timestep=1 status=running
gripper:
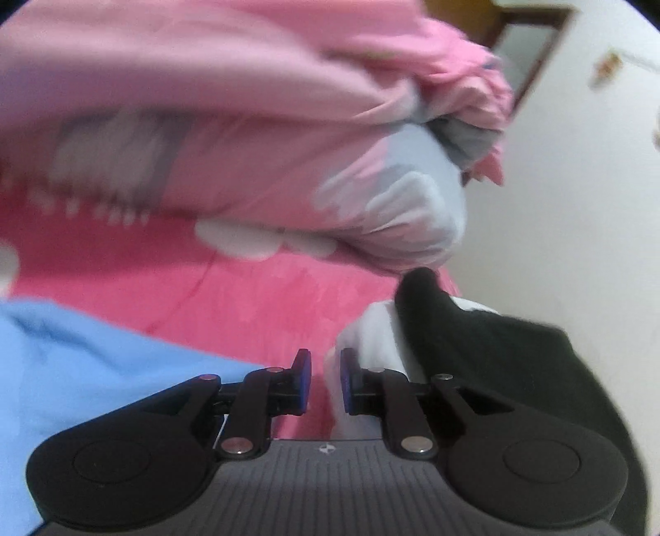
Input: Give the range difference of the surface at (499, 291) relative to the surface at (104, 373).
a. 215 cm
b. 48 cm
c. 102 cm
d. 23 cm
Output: c. 102 cm
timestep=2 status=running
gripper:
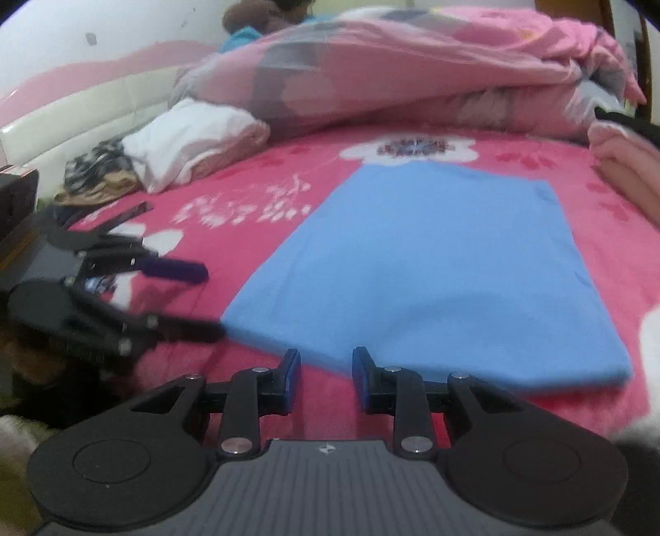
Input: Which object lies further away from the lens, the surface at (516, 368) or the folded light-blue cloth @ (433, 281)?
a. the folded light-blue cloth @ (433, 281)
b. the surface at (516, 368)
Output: a. the folded light-blue cloth @ (433, 281)
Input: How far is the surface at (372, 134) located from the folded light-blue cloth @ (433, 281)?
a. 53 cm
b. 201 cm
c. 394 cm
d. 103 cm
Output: a. 53 cm
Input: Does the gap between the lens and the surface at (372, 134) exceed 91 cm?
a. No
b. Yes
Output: a. No
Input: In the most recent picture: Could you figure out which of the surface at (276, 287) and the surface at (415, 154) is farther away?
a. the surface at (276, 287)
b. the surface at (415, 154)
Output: b. the surface at (415, 154)
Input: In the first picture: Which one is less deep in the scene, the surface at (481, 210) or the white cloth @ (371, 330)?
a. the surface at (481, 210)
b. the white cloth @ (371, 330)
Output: b. the white cloth @ (371, 330)
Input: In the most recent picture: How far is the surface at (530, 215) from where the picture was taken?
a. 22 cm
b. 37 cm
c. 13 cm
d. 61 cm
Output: a. 22 cm
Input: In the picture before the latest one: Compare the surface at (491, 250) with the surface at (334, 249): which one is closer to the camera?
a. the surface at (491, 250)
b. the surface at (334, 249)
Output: b. the surface at (334, 249)
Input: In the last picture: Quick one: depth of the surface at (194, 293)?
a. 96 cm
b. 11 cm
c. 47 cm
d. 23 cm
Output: d. 23 cm
